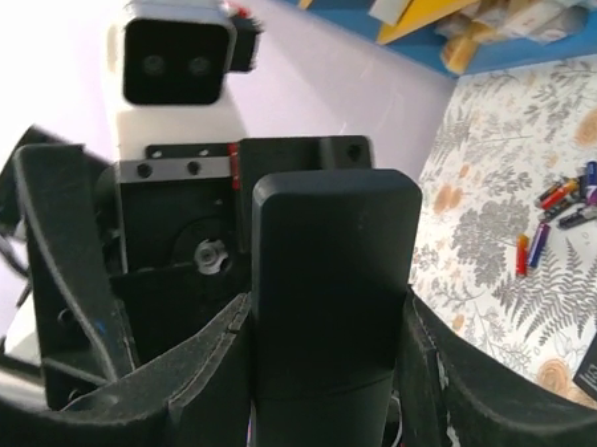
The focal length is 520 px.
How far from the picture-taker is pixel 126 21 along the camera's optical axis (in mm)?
197

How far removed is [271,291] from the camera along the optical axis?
0.394ft

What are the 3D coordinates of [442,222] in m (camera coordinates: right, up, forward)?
(0.199, 0.002, 0.710)

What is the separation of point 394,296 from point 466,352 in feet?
0.108

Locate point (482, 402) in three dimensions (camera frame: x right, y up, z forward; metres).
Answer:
(0.026, -0.025, 0.072)

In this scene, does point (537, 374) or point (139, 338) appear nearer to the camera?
point (139, 338)

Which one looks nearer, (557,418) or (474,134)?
(557,418)

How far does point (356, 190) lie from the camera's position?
11.5cm

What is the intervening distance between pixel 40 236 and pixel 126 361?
5.2cm

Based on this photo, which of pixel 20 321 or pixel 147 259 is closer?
pixel 147 259

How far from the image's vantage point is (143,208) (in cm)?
21.9

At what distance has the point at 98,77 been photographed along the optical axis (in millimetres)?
791

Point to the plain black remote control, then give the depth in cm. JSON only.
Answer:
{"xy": [331, 311], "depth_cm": 12.5}

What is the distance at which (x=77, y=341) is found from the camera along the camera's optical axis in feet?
0.634

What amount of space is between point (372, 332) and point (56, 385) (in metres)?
0.126

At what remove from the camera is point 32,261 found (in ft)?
0.609

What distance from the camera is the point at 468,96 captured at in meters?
0.762
